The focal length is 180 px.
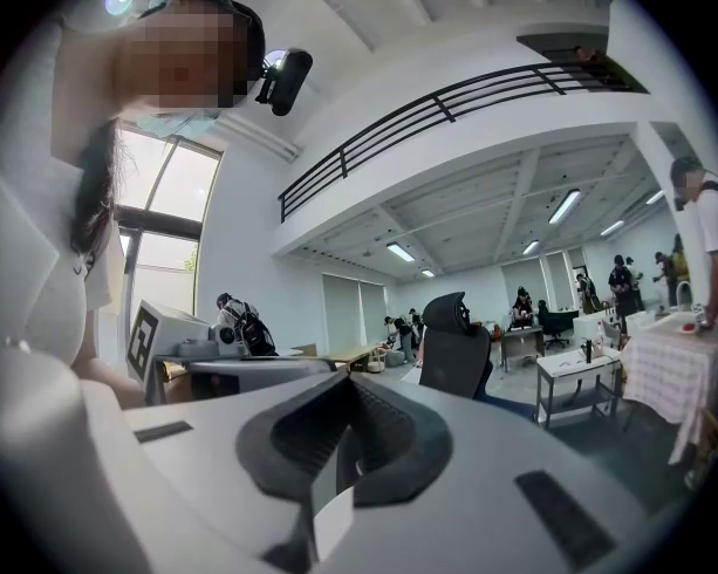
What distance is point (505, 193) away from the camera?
1.979 meters

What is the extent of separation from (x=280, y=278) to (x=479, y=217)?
140.21 inches

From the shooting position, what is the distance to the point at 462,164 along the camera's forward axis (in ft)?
4.359

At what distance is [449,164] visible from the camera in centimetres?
134.0

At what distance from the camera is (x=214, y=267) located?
1.995 meters

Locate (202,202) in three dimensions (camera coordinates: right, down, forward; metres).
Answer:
(-2.449, -1.339, 2.067)

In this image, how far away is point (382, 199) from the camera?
5.934 feet

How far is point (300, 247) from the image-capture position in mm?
3167

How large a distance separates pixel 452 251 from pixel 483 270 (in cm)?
105.6

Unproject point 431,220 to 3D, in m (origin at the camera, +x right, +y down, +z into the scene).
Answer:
(1.213, -1.107, 2.747)

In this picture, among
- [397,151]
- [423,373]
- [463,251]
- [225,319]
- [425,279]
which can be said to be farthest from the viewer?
[425,279]

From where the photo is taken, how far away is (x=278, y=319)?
8.641 ft

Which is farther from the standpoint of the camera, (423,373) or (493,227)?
(493,227)

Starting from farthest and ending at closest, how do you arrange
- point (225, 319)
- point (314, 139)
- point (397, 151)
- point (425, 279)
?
point (425, 279) → point (314, 139) → point (397, 151) → point (225, 319)

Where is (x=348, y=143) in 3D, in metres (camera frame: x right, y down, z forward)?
(-0.146, -2.055, 2.133)

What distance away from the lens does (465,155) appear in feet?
4.007

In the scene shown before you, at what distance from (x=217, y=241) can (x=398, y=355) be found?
3933 millimetres

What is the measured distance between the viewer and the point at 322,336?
329.2cm

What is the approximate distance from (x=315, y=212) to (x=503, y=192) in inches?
105.31

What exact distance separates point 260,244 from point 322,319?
1.766 meters

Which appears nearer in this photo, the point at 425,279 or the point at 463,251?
the point at 463,251

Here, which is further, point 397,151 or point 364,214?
point 364,214

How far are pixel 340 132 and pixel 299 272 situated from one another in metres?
2.518
